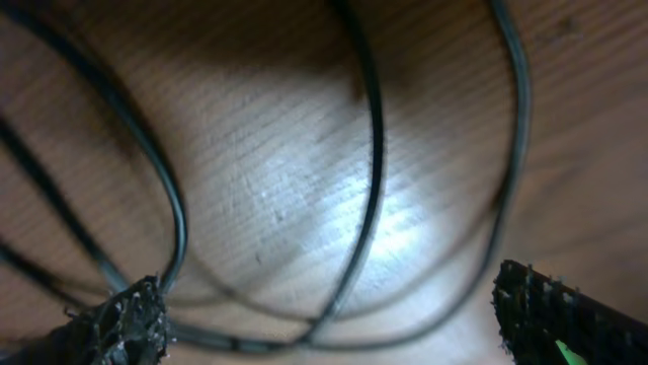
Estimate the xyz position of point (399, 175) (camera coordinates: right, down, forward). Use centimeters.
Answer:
(3.3, -0.2, 13.7)

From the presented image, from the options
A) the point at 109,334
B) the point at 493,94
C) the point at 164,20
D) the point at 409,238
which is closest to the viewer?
the point at 109,334

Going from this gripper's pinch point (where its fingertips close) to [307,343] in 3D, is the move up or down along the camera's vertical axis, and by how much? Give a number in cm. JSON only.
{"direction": "down", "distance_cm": 5.2}

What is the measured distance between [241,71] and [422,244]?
109 millimetres

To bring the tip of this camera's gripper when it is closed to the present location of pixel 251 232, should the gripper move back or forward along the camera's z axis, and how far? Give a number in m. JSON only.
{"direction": "forward", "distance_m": 0.048}

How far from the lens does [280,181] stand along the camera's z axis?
13.3 centimetres

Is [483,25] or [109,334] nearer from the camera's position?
[109,334]

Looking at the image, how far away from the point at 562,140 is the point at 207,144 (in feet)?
0.477

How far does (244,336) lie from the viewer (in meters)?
0.170

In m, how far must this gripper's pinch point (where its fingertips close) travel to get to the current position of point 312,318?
0.082

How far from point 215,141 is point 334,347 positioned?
0.129m

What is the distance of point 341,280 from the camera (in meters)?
0.159

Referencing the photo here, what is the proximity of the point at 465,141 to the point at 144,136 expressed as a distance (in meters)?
0.124

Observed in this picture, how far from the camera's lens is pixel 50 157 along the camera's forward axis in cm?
12.0

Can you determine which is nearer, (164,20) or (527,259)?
(164,20)

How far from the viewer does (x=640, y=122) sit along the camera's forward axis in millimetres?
137

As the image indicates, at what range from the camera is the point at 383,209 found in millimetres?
144

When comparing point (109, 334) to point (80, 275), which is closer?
point (109, 334)

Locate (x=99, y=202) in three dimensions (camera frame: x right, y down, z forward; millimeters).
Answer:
(-88, 8, 130)

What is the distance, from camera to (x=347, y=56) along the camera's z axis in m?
0.115

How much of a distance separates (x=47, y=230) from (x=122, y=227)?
29mm

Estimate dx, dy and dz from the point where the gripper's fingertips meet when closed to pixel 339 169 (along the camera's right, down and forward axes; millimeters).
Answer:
(8, -39, 39)

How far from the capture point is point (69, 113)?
114 millimetres

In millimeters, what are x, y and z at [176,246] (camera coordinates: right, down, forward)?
(-63, 29, 142)

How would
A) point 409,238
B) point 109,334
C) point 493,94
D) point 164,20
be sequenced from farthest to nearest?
point 409,238 → point 493,94 → point 164,20 → point 109,334

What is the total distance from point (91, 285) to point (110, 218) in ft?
0.126

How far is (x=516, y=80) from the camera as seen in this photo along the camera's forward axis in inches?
4.89
